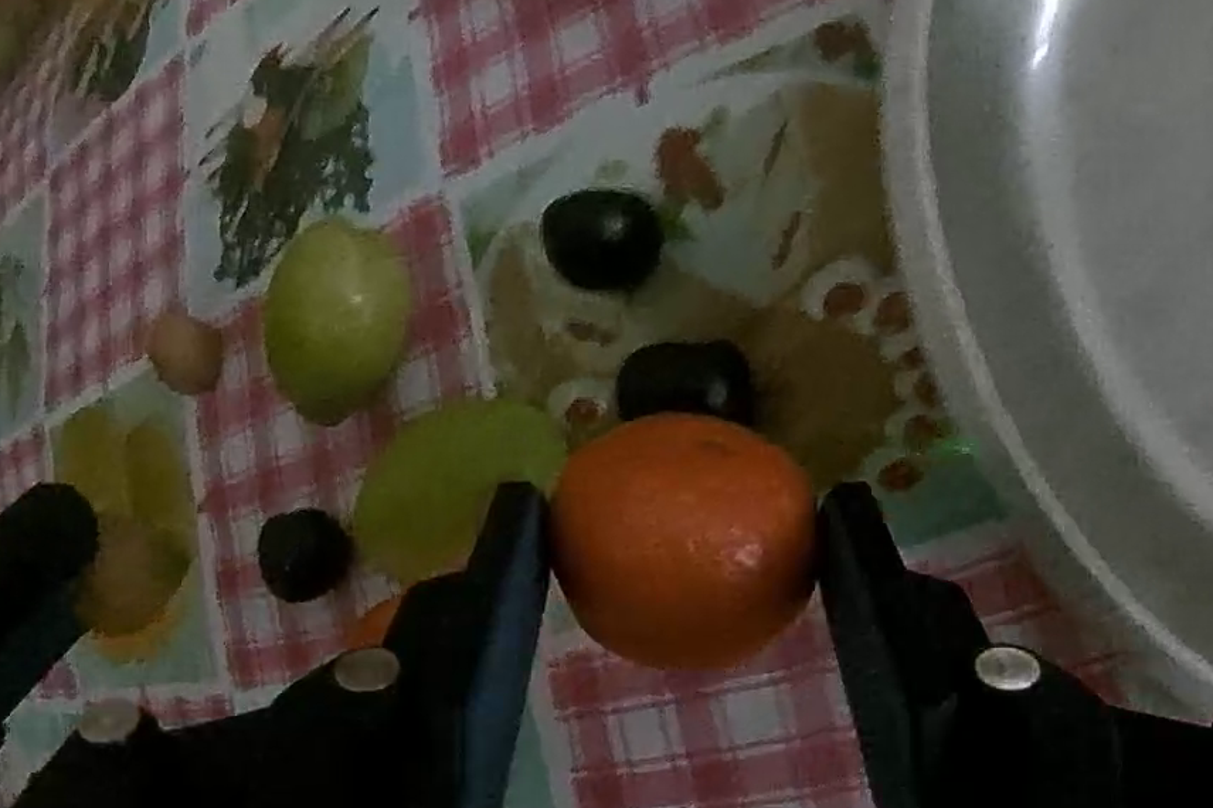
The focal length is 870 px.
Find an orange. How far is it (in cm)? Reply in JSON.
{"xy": [683, 540], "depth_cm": 10.8}
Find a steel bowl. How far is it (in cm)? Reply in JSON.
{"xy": [978, 304], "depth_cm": 13.9}
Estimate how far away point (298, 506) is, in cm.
23.1
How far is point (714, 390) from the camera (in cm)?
16.5
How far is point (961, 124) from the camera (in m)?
0.151
